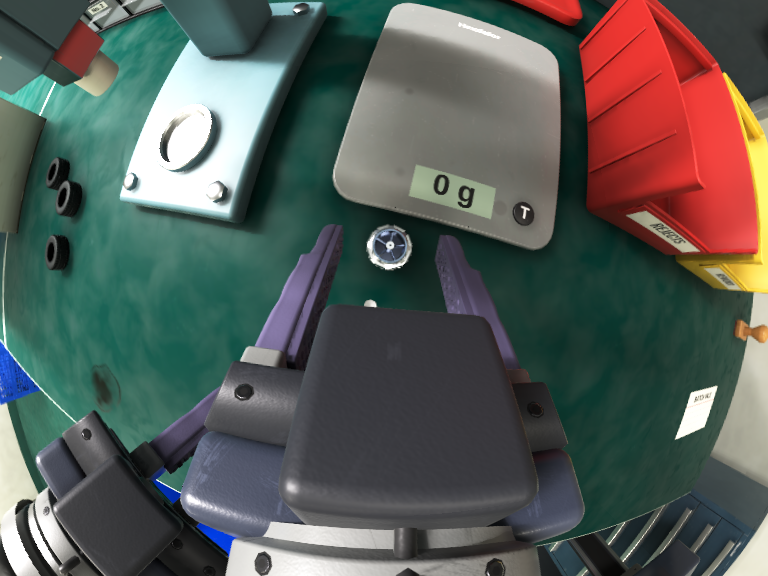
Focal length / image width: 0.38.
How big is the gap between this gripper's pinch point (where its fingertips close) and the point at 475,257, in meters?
0.078

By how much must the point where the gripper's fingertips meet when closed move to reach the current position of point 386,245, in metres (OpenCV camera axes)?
(-0.002, -0.001, 0.017)

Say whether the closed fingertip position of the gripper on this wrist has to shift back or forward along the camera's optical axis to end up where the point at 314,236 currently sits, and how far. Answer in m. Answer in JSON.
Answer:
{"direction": "forward", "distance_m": 0.039}

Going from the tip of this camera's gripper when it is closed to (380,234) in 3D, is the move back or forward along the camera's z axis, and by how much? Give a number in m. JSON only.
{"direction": "forward", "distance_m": 0.021}

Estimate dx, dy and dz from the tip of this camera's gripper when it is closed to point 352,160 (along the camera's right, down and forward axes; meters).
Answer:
(-0.025, -0.062, 0.020)

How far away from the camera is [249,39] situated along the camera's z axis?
16.0cm

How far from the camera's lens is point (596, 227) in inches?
8.38

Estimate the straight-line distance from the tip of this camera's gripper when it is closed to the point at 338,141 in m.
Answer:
0.102

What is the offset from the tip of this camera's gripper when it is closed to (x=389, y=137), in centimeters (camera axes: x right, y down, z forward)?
(0.0, -8.0, 2.0)

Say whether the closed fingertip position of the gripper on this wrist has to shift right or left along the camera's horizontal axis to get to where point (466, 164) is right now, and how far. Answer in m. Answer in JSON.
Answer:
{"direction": "right", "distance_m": 0.055}

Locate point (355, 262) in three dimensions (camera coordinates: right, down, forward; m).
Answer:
(-0.020, -0.018, 0.207)

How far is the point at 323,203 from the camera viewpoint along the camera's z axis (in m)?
0.205

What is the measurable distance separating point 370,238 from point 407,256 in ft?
0.090

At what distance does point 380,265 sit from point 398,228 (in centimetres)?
2.8

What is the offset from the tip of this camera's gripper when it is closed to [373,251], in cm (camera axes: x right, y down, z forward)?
(-1.1, 0.3, 2.1)

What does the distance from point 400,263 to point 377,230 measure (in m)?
0.027

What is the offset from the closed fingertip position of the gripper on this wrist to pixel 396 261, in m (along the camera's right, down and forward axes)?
(0.004, 0.009, 0.021)

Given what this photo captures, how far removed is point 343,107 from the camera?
0.663 ft

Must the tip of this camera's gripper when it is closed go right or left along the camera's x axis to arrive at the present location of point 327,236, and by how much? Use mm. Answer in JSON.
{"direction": "left", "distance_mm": 33}

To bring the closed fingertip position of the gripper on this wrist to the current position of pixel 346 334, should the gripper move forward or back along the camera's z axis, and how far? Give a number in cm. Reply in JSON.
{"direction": "back", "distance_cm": 12.2}
